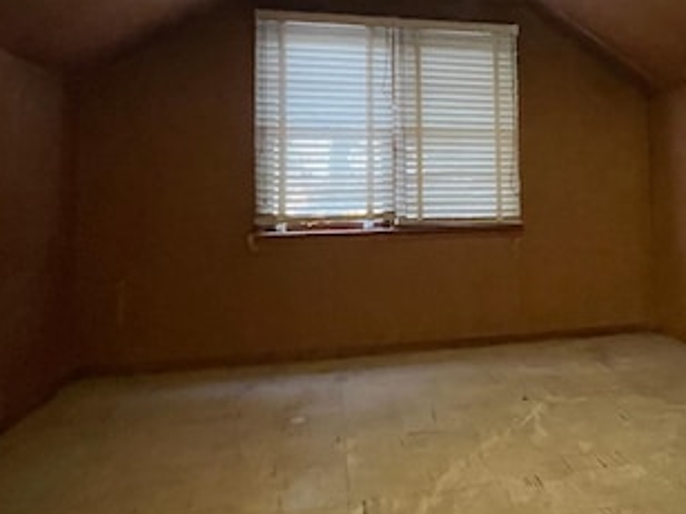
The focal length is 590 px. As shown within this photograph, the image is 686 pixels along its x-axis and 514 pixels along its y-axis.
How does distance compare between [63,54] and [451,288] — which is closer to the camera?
[63,54]

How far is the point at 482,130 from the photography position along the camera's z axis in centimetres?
376

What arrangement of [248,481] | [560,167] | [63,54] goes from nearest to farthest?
[248,481]
[63,54]
[560,167]

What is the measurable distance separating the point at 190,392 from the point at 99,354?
70 centimetres

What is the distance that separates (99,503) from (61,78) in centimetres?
224

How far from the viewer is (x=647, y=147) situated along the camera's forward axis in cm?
377

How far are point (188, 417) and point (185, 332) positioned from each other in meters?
0.82

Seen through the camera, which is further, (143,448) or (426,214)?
(426,214)

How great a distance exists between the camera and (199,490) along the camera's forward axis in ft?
7.50

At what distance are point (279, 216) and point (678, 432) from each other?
2.46 metres

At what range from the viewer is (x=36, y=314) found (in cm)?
332

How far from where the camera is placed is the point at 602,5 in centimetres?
303

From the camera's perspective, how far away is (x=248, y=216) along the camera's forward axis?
3.73m

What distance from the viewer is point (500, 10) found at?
3.65 meters

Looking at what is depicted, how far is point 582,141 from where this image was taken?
3.76 meters

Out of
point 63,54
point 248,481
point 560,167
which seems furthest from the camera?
point 560,167

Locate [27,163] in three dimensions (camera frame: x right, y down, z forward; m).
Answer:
(-1.43, -0.48, 3.15)

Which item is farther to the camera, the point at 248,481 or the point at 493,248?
the point at 493,248

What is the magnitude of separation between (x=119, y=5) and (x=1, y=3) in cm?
55

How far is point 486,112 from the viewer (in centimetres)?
375

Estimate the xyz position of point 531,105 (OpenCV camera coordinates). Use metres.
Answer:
(1.29, -1.03, 3.73)

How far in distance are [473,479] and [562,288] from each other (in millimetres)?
2083

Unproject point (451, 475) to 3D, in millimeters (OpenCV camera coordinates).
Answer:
(408, 755, 2180)
